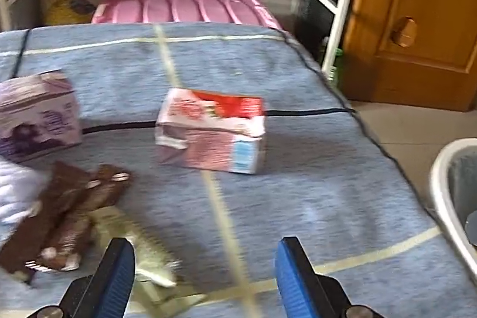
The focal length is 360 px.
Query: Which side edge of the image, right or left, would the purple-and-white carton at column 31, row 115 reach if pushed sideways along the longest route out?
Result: Right.
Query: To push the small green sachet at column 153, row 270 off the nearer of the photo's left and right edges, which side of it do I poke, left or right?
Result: Right.
